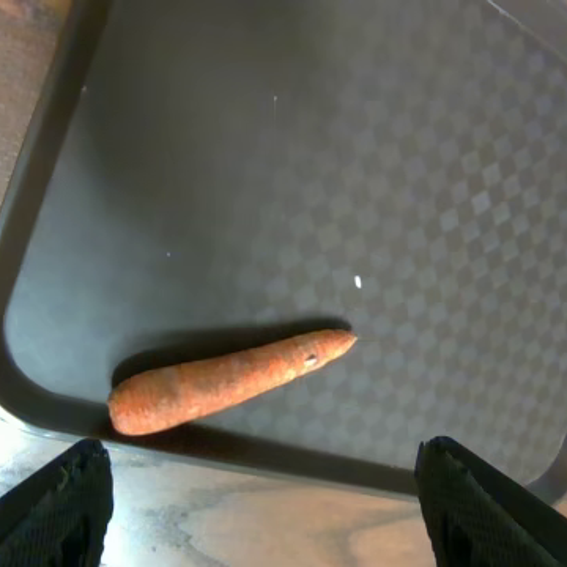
Any idea how wide the small orange carrot is? Give it in cm.
Answer:
2.4
How much distance separates the camera from the small orange carrot? Give it in cm.
Answer:
23.2
How long is the small orange carrot physically? Give it in cm.
Answer:
13.1
